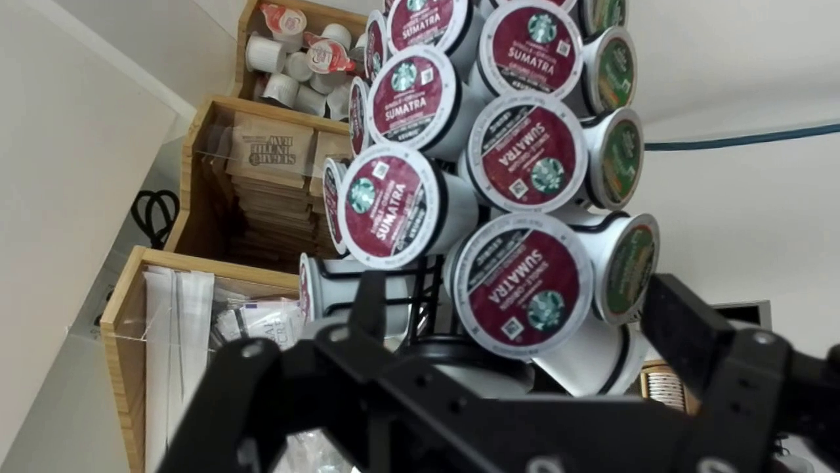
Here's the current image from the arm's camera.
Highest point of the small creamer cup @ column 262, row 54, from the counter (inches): 2.3
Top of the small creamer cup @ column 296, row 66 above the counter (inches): 1.8
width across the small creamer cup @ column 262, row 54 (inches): 1.4
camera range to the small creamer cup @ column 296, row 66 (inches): 18.2
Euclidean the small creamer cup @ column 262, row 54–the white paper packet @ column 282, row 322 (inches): 10.0
